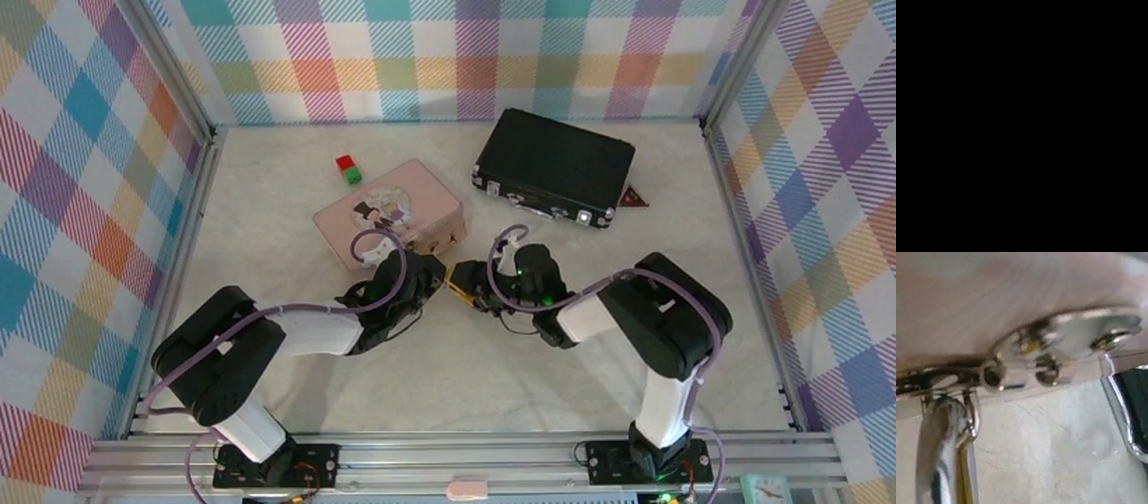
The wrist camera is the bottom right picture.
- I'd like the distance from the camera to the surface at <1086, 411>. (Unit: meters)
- 0.304 meters
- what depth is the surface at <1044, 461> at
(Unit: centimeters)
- 25.1 centimeters
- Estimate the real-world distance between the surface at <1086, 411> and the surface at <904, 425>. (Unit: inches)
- 6.4 inches
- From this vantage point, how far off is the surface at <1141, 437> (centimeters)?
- 34.9 centimeters
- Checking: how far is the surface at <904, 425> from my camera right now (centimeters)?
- 16.7 centimeters
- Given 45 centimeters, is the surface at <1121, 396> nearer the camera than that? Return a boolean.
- true
